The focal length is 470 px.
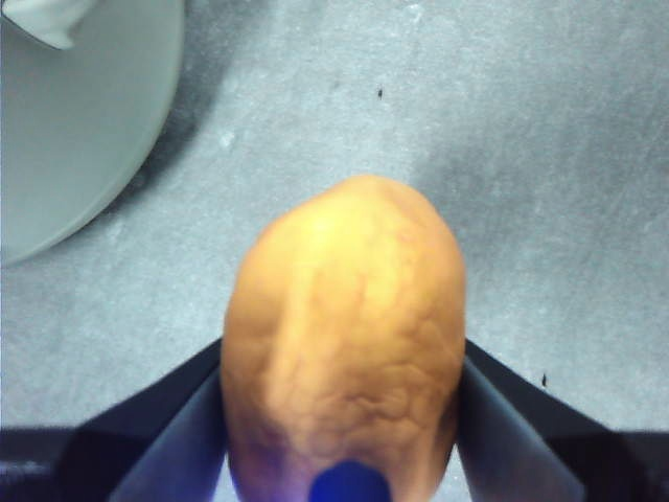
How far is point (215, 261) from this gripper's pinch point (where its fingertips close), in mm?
144

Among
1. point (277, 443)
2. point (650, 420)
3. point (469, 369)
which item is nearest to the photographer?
point (277, 443)

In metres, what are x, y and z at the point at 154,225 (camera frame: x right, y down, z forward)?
(-0.106, -0.014, 0.265)

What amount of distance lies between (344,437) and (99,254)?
234mm

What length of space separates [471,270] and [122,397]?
20.0 centimetres

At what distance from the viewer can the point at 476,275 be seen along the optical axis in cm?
23.8

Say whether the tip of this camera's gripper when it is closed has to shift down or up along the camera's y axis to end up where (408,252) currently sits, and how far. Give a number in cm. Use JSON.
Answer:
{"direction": "up", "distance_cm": 2.5}

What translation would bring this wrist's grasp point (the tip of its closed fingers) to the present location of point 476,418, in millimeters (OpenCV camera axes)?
(29, 11, -31)

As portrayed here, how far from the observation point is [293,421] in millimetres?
81

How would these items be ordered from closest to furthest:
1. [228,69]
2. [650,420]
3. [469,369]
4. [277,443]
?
[277,443] < [469,369] < [650,420] < [228,69]

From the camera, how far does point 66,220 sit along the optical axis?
22.5cm

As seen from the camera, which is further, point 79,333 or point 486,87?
point 79,333

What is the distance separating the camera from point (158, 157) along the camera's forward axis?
268 mm

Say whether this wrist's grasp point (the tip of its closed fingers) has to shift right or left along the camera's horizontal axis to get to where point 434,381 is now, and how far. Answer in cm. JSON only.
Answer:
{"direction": "right", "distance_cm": 1.8}

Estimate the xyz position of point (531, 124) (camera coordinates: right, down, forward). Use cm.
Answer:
(9.5, -6.3, 23.9)

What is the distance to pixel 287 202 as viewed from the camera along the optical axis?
25.5 centimetres

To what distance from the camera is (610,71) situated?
236mm

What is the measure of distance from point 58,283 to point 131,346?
5.8 centimetres

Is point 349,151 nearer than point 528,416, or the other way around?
point 528,416

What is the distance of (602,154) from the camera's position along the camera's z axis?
0.233m

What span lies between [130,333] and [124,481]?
0.697ft

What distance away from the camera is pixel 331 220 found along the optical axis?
9.0 cm

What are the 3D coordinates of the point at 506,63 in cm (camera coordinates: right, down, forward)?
(8.4, -9.6, 24.3)

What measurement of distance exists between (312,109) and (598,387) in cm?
20.1

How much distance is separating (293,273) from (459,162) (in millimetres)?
179

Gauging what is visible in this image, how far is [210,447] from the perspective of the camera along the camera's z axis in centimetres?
10.1

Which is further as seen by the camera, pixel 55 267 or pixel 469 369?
pixel 55 267
